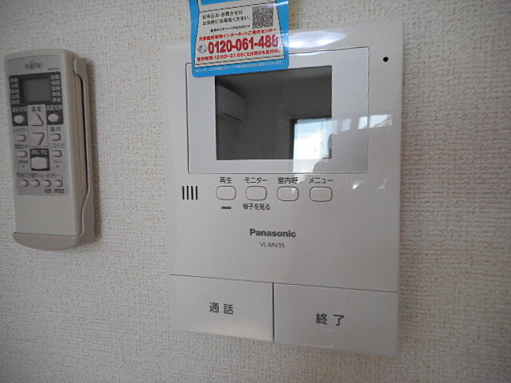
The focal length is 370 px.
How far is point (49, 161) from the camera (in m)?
0.256
